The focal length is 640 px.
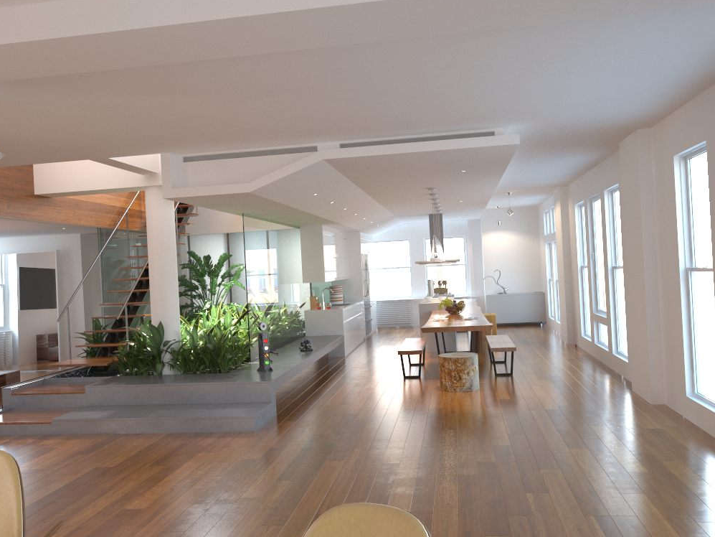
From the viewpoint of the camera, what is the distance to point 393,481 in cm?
441

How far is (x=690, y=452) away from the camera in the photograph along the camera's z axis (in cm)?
469

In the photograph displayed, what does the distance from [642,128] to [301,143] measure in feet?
10.9

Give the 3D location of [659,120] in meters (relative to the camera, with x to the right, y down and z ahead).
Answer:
(2.80, -1.37, 5.89)

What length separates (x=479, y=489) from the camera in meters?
4.17

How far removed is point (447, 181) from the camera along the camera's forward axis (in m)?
8.02

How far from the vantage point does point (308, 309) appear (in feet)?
37.2

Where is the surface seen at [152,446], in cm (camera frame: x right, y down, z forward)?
(-182, 158, 566)

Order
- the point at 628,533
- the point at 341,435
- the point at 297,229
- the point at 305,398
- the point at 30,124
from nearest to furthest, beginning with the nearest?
the point at 628,533
the point at 30,124
the point at 341,435
the point at 305,398
the point at 297,229

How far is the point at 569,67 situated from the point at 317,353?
18.5 ft

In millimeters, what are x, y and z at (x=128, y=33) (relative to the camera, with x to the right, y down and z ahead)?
(-1062, -1087, 2943)

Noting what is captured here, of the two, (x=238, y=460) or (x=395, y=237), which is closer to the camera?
(x=238, y=460)

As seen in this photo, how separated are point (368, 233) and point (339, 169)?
7895 millimetres

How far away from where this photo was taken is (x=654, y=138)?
20.1 ft

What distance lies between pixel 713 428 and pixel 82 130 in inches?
219

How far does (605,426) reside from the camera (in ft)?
18.2

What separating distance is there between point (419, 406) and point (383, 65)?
155 inches

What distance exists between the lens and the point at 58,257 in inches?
436

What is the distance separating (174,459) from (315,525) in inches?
141

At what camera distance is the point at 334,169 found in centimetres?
656

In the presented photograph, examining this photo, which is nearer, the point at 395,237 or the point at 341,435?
the point at 341,435

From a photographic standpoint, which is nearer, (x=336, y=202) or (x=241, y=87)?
(x=241, y=87)

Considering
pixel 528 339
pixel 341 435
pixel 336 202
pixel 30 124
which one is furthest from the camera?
pixel 528 339
